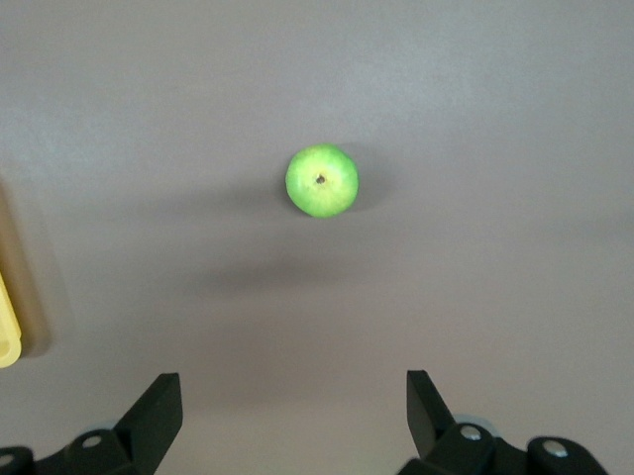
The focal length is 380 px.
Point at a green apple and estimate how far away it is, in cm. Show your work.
Pixel: (322, 175)
Edge pixels: (285, 180), (358, 180)
Apparent size = 358 - 285 = 73 px
Real size ≈ 7.6 cm
Distance = focal length · real size / apparent size = 380 · 7.6 / 73 = 39.6 cm
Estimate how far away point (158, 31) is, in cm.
41.4
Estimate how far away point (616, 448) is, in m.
0.526
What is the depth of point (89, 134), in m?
0.448
